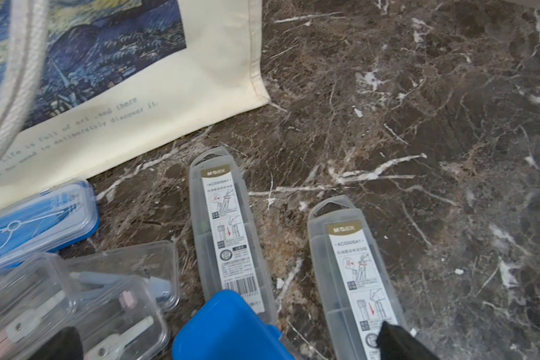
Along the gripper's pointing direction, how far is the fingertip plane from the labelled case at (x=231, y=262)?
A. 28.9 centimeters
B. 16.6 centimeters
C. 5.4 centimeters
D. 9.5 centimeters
D. 9.5 centimeters
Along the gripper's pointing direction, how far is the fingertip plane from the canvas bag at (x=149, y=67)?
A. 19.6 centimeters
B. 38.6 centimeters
A. 19.6 centimeters
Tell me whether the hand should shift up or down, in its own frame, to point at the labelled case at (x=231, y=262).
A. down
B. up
A. down
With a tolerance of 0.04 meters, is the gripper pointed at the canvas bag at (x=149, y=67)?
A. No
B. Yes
A. No
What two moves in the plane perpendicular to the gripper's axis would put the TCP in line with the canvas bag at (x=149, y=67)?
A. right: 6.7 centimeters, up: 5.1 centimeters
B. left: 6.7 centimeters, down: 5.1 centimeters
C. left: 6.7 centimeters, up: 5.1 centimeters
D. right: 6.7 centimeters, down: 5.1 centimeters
C. left: 6.7 centimeters, up: 5.1 centimeters
